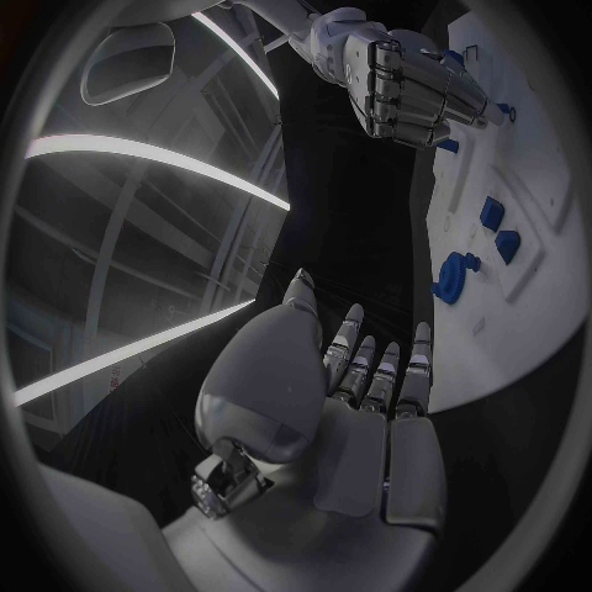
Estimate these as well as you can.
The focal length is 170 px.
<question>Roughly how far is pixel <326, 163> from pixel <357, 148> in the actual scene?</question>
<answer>0.29m</answer>
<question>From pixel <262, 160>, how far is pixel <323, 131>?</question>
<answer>1.86m</answer>
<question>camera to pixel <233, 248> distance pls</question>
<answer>2.34m</answer>
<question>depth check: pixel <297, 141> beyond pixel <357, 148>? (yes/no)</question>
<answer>yes</answer>
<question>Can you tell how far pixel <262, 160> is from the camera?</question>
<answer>2.49m</answer>
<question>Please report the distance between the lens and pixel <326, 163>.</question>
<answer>1.24m</answer>
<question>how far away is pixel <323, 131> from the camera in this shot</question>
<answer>1.06m</answer>
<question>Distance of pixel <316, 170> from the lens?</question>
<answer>1.33m</answer>
